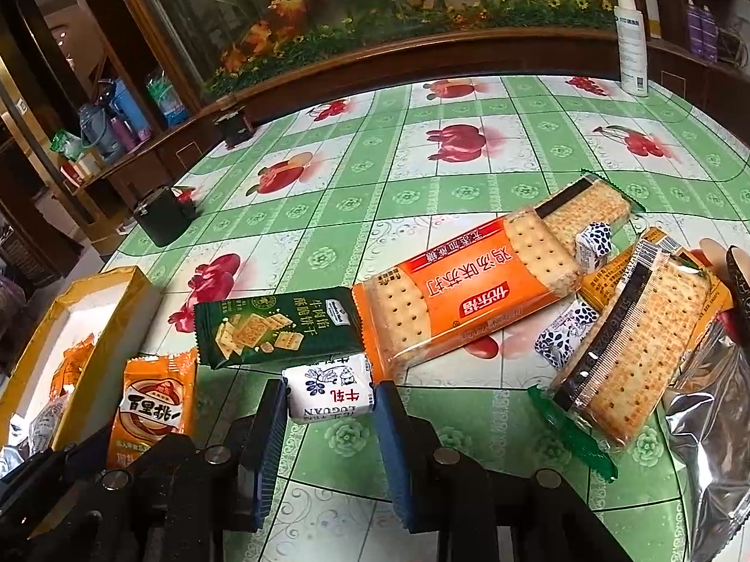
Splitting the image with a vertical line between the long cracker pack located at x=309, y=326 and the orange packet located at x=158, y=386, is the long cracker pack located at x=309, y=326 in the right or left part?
Right
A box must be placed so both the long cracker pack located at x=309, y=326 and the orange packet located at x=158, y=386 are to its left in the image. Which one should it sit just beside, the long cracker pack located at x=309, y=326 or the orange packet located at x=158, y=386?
The long cracker pack
